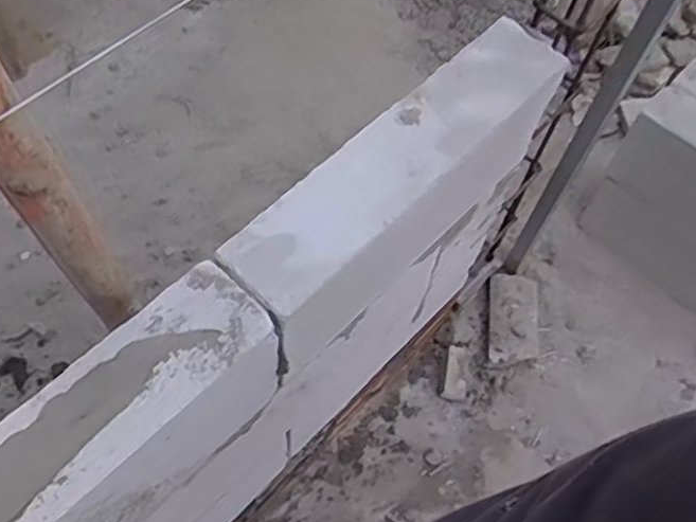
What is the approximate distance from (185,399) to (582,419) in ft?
3.62

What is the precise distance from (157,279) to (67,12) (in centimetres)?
95.5

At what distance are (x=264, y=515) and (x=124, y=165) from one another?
878 mm

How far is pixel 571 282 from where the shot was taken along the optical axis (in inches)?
63.26

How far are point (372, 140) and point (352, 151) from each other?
0.087 feet

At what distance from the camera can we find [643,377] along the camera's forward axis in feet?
5.01

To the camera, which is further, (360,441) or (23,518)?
(360,441)

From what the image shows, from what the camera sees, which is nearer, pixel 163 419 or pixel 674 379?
pixel 163 419

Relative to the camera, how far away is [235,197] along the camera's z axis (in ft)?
5.65

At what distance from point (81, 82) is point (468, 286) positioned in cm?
105.4

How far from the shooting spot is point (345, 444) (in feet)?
4.66

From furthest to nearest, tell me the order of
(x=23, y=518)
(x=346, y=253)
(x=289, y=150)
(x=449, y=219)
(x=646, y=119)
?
(x=289, y=150), (x=646, y=119), (x=449, y=219), (x=346, y=253), (x=23, y=518)

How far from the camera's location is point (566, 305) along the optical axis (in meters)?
1.59

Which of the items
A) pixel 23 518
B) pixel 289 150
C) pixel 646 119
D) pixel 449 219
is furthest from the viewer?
pixel 289 150

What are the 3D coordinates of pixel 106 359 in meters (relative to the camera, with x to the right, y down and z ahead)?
(-0.214, 0.087, 0.650)

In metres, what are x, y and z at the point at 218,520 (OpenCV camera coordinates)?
(-0.202, 0.405, 1.154)

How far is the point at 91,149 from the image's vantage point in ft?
5.74

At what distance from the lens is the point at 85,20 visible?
2063 mm

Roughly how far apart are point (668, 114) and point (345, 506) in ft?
3.06

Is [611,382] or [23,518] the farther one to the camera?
[611,382]

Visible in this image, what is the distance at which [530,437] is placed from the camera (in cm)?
146.5

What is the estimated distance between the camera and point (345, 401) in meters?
1.30

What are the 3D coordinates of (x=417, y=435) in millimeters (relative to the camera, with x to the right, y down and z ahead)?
(136, 342, 1451)
